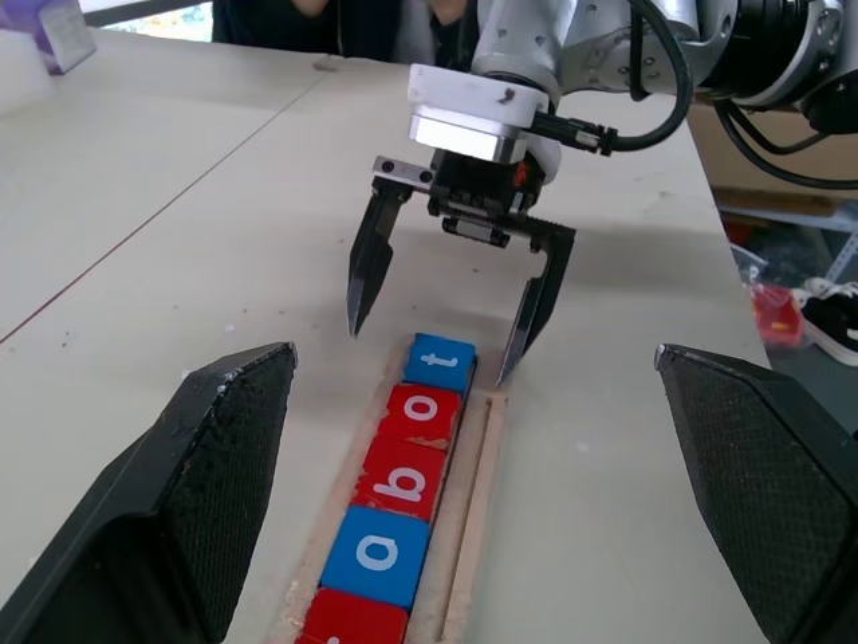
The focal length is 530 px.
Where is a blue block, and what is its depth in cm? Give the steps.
Location: (377, 556)
Edge pixels: (335, 543), (421, 567)
Size in the image = √((421 − 335)² + (567 − 543)²) = 89 px
True size ≈ 3.0 cm
Depth = focal length × true size ÷ size in the image = 530 × 3.0 ÷ 89 = 17.9 cm
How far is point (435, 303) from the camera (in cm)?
28.8
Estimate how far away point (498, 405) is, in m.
0.236
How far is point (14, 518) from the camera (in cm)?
18.2
